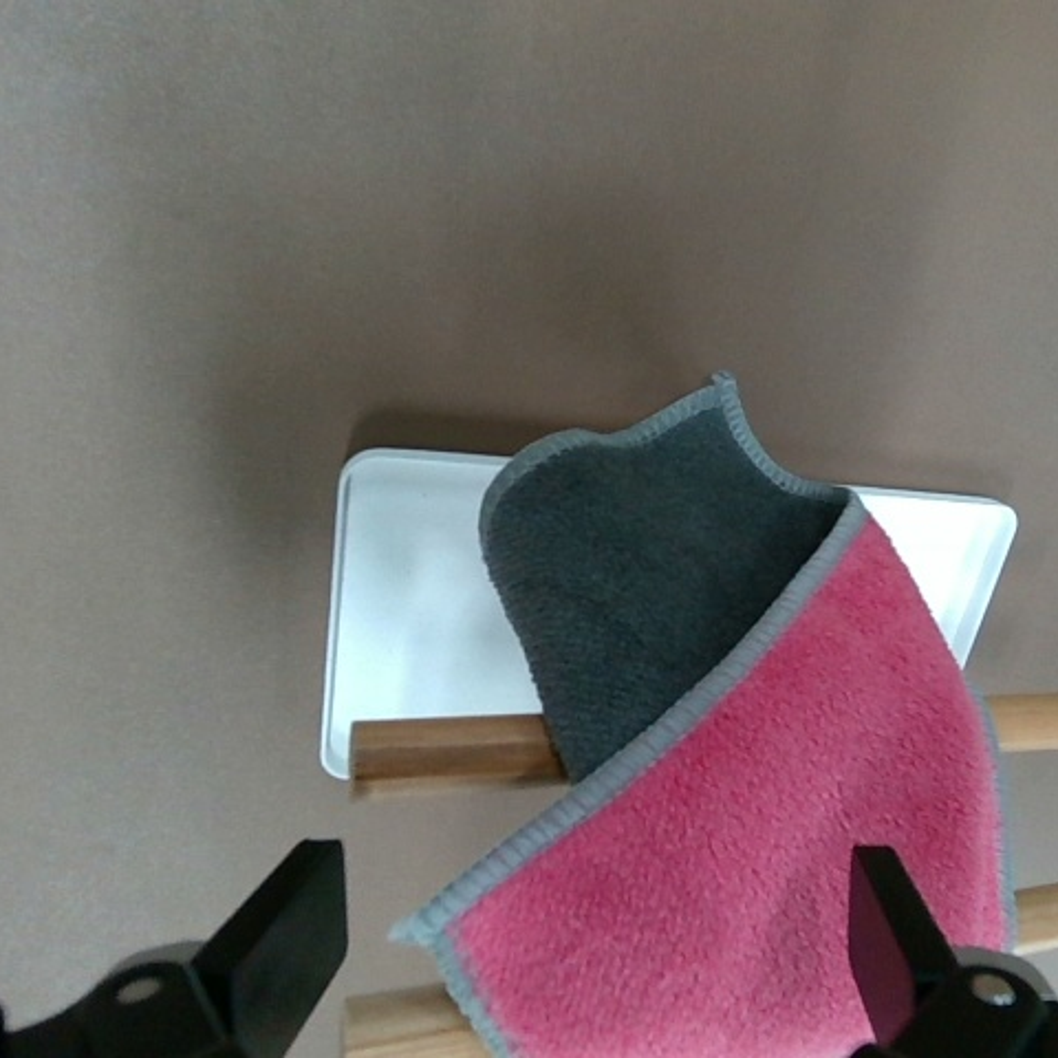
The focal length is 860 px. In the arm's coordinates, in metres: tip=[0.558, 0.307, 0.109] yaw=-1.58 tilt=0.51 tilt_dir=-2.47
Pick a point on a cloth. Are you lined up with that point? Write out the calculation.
Cloth: pixel (757, 818)
Spot straight below the gripper: (601, 861)
Offset right in the image ≈ 0.029 m
Offset up in the image ≈ 0.009 m
Image right, in the arm's axes = (cos(yaw), sin(yaw)) = (cos(-1.58), sin(-1.58)) = (-0.009, -1.000)
Image up, in the arm's axes = (-sin(yaw), cos(yaw)) = (1.000, -0.009)
Move = offset right × image right + offset up × image up = 0.029 × (-0.009, -1.000) + 0.009 × (1.000, -0.009) = (0.009, -0.029) m
New position = tip + move = (0.558, 0.307) + (0.009, -0.029) = (0.567, 0.278) m
Length of the move = √(0.009² + (-0.029)²) = 0.030 m
Lined up (within 0.02 m)? 0.030 ≥ 0.02, so no
